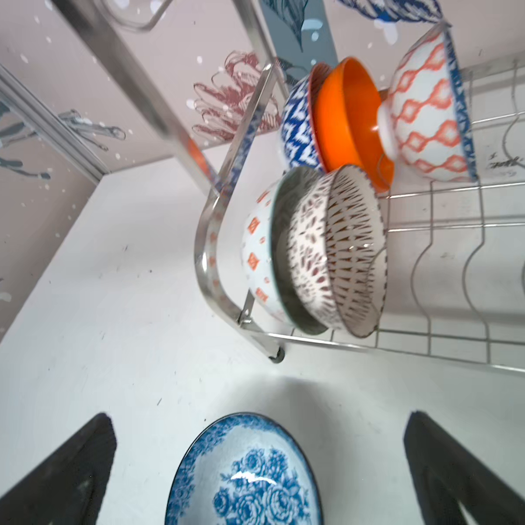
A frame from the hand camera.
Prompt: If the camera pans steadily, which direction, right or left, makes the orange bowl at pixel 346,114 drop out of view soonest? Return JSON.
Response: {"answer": "left"}

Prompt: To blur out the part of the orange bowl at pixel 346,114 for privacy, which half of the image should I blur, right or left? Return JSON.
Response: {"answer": "right"}

